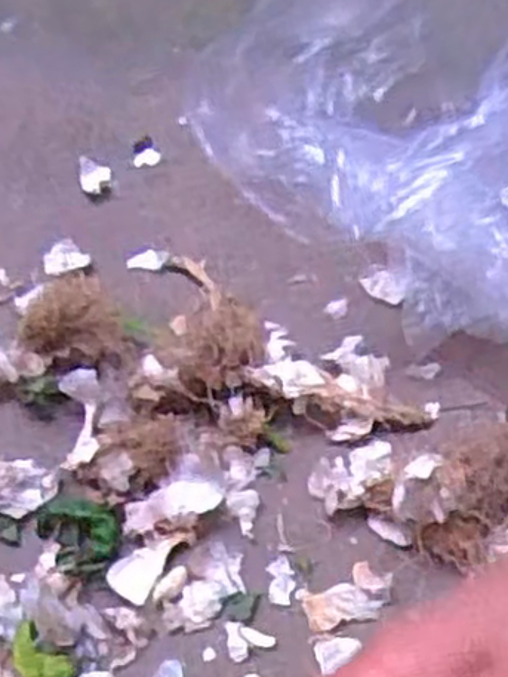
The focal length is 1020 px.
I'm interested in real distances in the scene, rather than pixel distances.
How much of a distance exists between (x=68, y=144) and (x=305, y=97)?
0.16 m

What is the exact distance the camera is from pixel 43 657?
1.603 feet

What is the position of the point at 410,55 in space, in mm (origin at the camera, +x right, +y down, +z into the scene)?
(99, -174, 675)

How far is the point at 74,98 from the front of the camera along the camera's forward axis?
0.72 meters

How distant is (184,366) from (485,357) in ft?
0.57

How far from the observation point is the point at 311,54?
0.67 metres

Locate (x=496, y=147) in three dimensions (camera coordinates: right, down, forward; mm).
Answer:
(120, -92, 522)

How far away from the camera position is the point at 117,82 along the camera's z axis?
0.75 metres

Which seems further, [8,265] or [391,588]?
[8,265]

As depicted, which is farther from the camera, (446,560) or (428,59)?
(428,59)

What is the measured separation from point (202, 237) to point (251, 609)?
24.5 cm

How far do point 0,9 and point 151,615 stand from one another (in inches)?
20.93

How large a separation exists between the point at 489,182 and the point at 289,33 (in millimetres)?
204

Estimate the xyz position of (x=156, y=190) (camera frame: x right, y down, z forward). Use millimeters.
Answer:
(-62, -92, 678)

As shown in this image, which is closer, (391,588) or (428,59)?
(391,588)

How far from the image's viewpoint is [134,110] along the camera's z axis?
2.369 feet

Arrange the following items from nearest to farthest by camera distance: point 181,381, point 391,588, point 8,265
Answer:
point 391,588, point 181,381, point 8,265

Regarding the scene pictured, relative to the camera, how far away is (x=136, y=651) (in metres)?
0.50

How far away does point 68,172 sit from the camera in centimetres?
67.8

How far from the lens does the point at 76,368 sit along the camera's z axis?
1.854 ft

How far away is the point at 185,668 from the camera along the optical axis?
1.616 ft

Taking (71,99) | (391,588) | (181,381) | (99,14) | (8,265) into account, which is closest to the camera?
(391,588)

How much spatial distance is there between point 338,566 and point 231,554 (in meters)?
0.06
